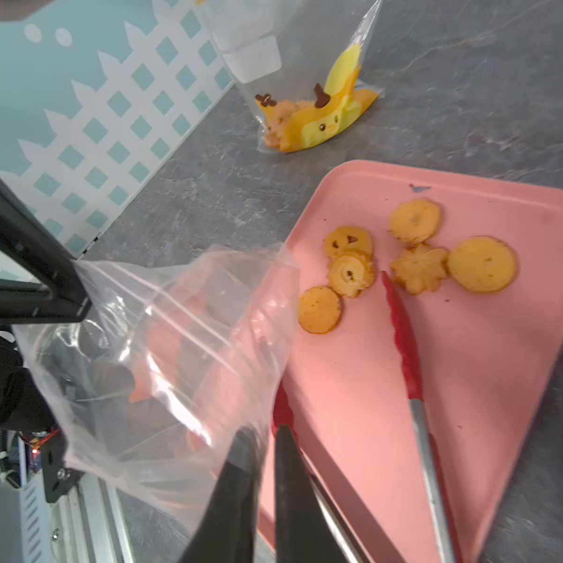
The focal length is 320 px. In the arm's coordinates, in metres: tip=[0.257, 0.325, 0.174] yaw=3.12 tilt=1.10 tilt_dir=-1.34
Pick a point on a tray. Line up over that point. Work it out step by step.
Tray: pixel (505, 366)
Where the gripper would land: (371, 474)
Offset right in the image ≈ 0.096 m
Offset up in the image ≈ 0.056 m
Image right, in the arm's axes = (cos(yaw), sin(yaw)) = (cos(3.12), sin(3.12)) = (-1.000, 0.022)
Image up, in the arm's axes = (-sin(yaw), cos(yaw)) = (-0.022, -1.000)
Move = offset right · image right + offset up · image up = 0.096 · (-1.000, 0.022) + 0.056 · (-0.022, -1.000) = (-0.097, -0.054) m
Target = tip + move = (0.257, 0.325) + (-0.097, -0.054) = (0.160, 0.271) m
Length of the move = √((-0.097)² + (-0.054)²) = 0.111 m
Lined up to begin with (within 0.02 m)? 0.111 ≥ 0.02, so no
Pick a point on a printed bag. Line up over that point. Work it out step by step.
Printed bag: pixel (315, 117)
Where the gripper would land: (371, 474)
Offset right in the image ≈ 0.000 m
Offset up in the image ≈ 0.324 m
Image right, in the arm's axes = (cos(yaw), sin(yaw)) = (cos(3.12), sin(3.12)) = (-1.000, 0.022)
Image up, in the arm's axes = (-sin(yaw), cos(yaw)) = (-0.022, -1.000)
Move = offset right · image right + offset up · image up = 0.000 · (-1.000, 0.022) + 0.324 · (-0.022, -1.000) = (-0.007, -0.324) m
Target = tip + move = (0.257, 0.325) + (-0.007, -0.324) = (0.250, 0.001) m
Length of the move = √((-0.007)² + (-0.324)²) = 0.324 m
Lined up to begin with (within 0.02 m)? 0.324 ≥ 0.02, so no
